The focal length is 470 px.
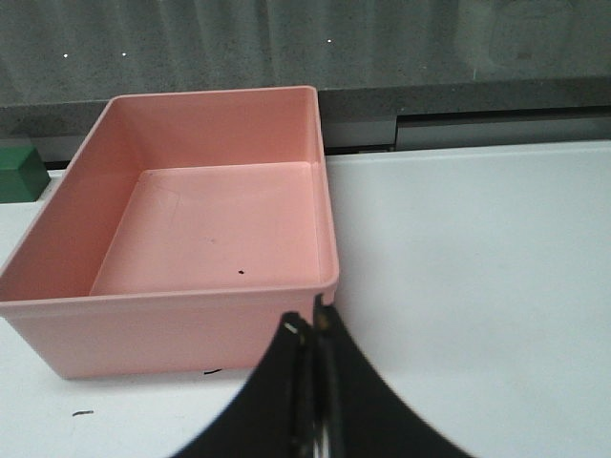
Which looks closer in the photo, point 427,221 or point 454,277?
point 454,277

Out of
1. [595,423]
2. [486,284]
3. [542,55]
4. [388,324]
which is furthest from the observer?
[542,55]

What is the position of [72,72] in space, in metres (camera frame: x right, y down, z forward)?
(-0.296, -0.186, 0.609)

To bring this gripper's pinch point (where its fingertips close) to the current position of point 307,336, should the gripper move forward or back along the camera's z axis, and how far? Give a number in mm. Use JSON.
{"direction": "back", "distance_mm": 19}

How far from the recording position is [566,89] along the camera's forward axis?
1.870ft

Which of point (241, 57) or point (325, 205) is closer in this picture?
point (325, 205)

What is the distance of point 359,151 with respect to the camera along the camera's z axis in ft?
2.077

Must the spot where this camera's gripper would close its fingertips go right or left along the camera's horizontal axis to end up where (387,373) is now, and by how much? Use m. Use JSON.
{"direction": "right", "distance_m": 0.064}

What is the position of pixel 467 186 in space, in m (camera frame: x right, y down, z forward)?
(0.194, -0.037, 0.555)

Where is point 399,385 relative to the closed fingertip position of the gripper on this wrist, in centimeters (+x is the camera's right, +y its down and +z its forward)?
(7.2, 9.8, 24.8)

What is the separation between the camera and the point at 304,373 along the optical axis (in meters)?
0.086

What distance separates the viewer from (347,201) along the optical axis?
0.541 meters

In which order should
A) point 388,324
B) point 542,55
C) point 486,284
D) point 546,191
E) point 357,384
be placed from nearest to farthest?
point 357,384
point 388,324
point 486,284
point 546,191
point 542,55

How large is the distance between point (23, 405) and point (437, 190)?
0.453m

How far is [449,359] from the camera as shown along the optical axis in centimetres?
38.1

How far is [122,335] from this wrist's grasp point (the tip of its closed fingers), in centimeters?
26.2

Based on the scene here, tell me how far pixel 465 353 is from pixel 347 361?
33.3cm

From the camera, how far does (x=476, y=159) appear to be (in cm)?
59.6

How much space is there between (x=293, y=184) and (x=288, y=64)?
0.171m

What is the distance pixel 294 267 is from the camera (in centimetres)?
46.1

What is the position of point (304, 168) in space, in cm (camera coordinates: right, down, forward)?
(0.2, -6.2, 59.1)

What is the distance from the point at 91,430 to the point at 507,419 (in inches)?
11.89

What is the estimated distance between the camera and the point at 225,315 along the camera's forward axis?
0.326m

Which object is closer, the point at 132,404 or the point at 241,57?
the point at 132,404

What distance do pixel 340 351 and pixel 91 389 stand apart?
346 mm

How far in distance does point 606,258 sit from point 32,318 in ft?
1.634

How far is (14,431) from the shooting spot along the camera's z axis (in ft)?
1.136
